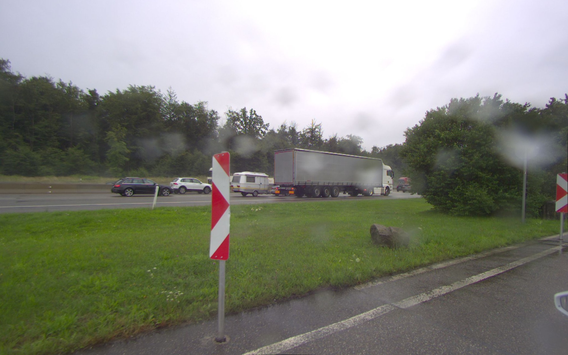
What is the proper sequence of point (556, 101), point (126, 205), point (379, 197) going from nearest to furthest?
point (126, 205)
point (379, 197)
point (556, 101)

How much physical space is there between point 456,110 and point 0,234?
1595 cm

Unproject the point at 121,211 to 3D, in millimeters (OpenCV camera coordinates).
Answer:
(-6014, 1129, 10628)

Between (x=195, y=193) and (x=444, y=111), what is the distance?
1343cm

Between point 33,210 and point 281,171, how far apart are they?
1614 centimetres

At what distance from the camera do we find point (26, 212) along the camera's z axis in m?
9.49

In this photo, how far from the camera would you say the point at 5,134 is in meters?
67.5

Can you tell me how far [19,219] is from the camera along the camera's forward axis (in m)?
8.59

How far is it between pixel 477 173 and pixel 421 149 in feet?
7.94

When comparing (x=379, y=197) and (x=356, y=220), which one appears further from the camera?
(x=379, y=197)

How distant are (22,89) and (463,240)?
101209 mm

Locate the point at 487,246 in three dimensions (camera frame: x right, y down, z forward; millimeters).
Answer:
(4595, 1471, 6666)

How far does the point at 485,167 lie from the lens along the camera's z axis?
12.4m

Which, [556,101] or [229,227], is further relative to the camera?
[556,101]

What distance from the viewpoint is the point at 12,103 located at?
7368 cm

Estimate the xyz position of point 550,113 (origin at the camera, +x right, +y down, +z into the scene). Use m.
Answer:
(27.10, -6.55, 29.92)

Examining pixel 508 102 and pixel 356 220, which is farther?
pixel 508 102

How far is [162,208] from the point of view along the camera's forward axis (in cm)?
1174

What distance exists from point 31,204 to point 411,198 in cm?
2501

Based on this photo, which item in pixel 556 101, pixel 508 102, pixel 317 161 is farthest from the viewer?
pixel 556 101

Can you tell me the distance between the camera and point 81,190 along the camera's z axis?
26.4 metres

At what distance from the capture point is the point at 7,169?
190ft

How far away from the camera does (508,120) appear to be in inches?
482
